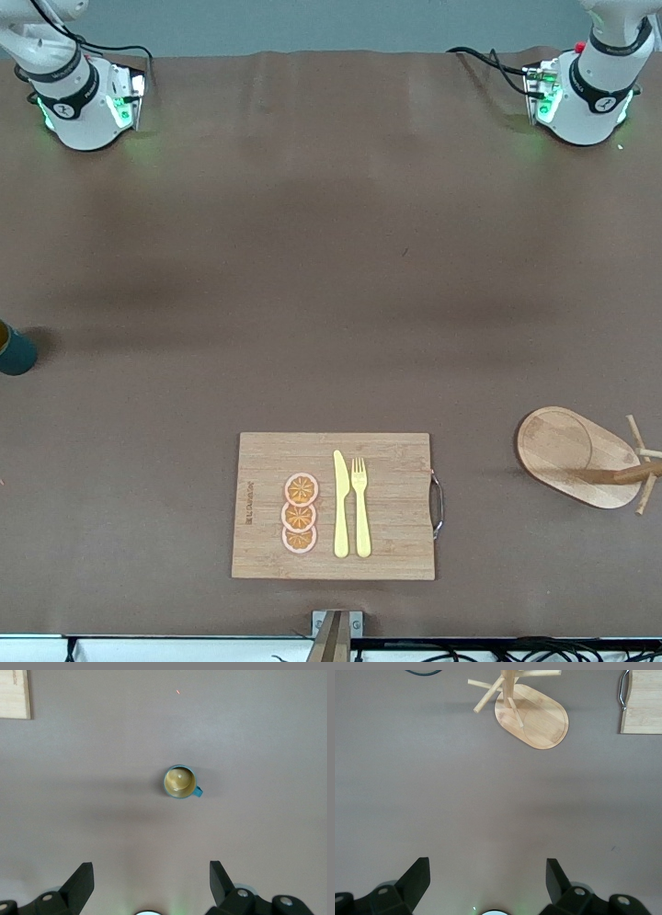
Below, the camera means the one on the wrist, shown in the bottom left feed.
How far does the camera sit from the cup at (179, 781)?
(A) 570 millimeters
(B) 817 millimeters
Answer: (A)
Is the camera more than 1000 millimeters away from the spot at pixel (236, 841)?
(A) No
(B) Yes
Answer: (A)
Could you estimate how far the spot at pixel (215, 811) is from the camera?
(A) 1712 millimeters
(B) 581 millimeters
(C) 998 millimeters
(D) 2938 millimeters
Answer: (B)
